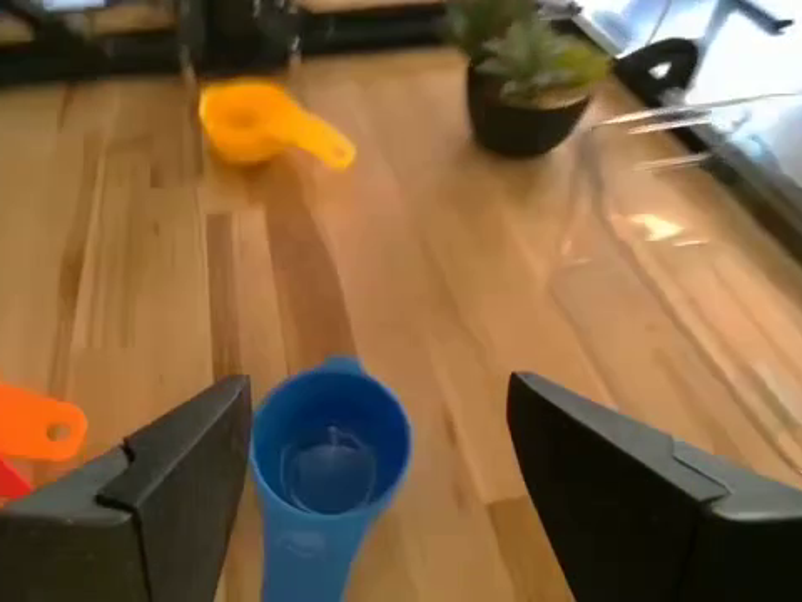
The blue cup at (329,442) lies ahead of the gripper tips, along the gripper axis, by 0.152 m.
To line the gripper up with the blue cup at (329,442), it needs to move 0.013 m to the left.
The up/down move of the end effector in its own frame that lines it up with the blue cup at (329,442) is 0.118 m down.
